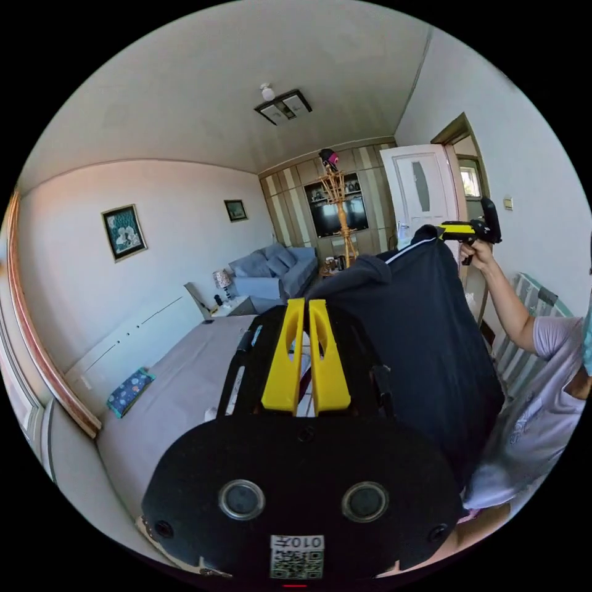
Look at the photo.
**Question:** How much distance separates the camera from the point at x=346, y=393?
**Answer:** Approximately 6.4 cm

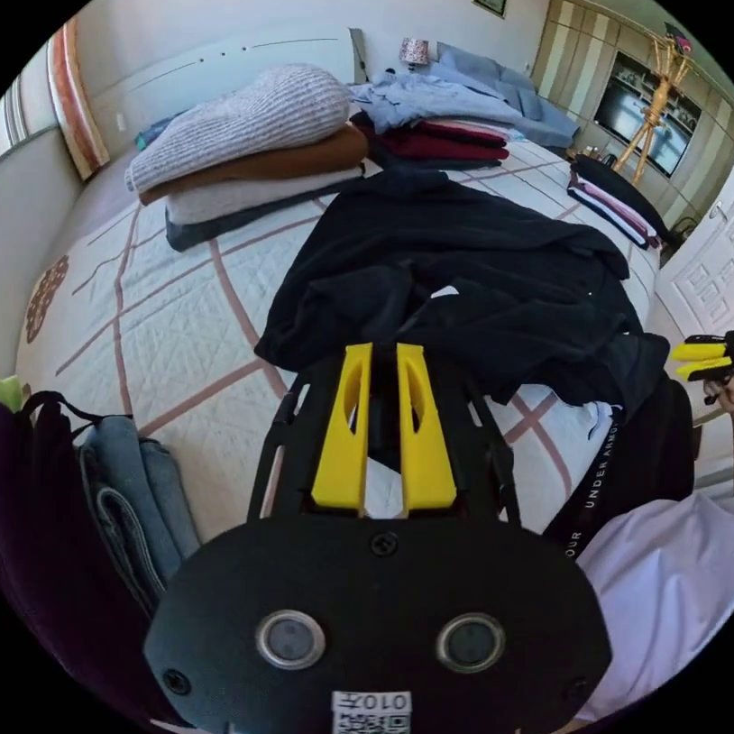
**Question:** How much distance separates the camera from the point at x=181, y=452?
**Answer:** Approximately 21.0 cm

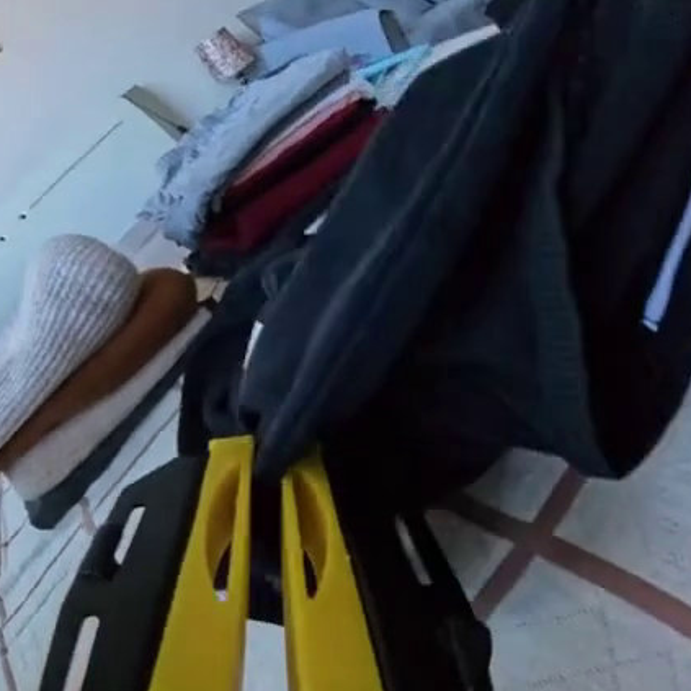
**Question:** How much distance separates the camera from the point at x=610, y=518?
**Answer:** Approximately 19.8 cm

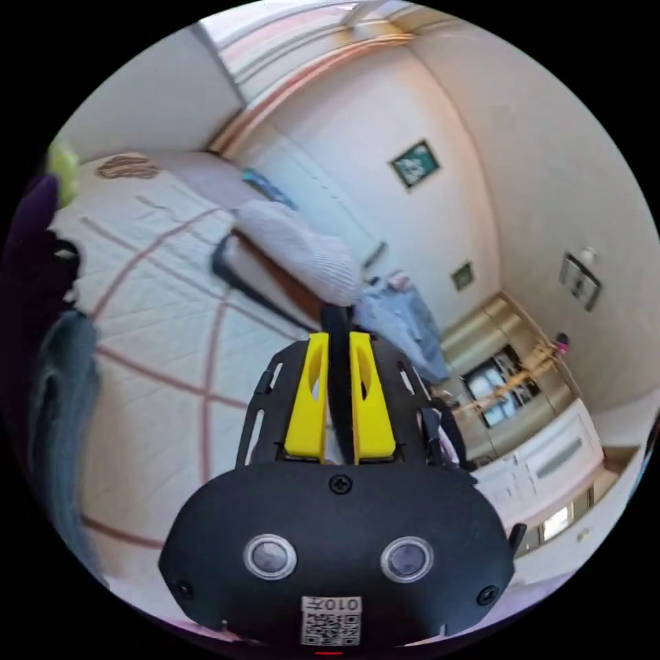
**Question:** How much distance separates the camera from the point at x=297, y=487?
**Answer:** Approximately 4.6 cm

